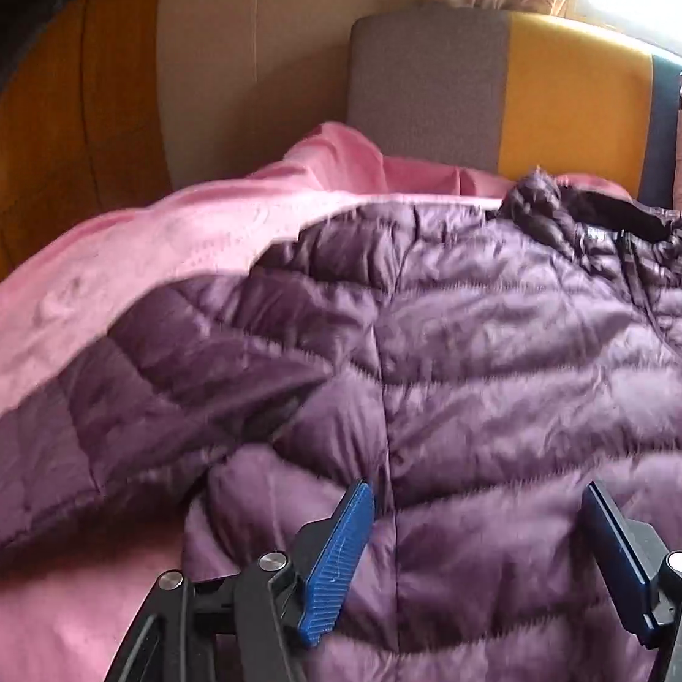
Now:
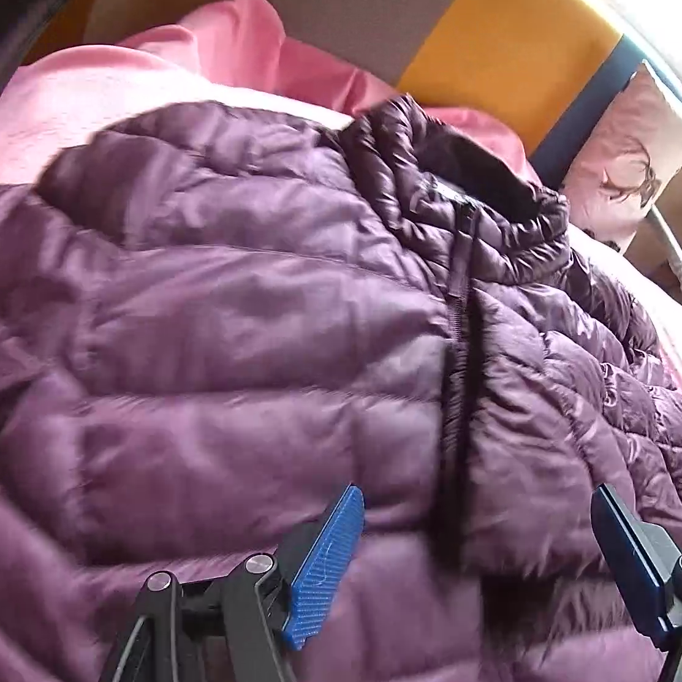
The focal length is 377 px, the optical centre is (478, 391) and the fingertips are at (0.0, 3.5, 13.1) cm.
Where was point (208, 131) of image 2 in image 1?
[408, 218]
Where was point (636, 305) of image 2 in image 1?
out of view
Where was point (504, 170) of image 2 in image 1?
[631, 207]
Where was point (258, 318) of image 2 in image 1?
[511, 327]
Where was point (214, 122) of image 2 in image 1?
[409, 212]
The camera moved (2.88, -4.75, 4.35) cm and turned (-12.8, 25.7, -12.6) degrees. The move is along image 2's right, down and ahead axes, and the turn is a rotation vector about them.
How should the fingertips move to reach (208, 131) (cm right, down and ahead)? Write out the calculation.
Match in image 1: (408, 218)
Lens distortion: too large to triangulate
Depth by eye: about 11.4 cm
Right of the camera: about -13.2 cm
Down from the camera: about -12.7 cm
From the fingertips = (right, down, depth) - fingertips = (-13.2, -12.7, 11.4) - (0.0, 3.5, 13.1) = (-13.2, -16.2, -1.7) cm
Is that point where the fingertips would close? no
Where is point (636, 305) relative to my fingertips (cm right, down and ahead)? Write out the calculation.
Match in image 1: out of view, so can't triangulate
Depth by eye: about 30.0 cm
Right of the camera: about 13.7 cm
Down from the camera: about -7.5 cm
From the fingertips = (right, down, depth) - fingertips = (13.7, -7.5, 30.0) - (0.0, 3.5, 13.1) = (13.7, -11.0, 16.9) cm
Is that point where the fingertips would close? no
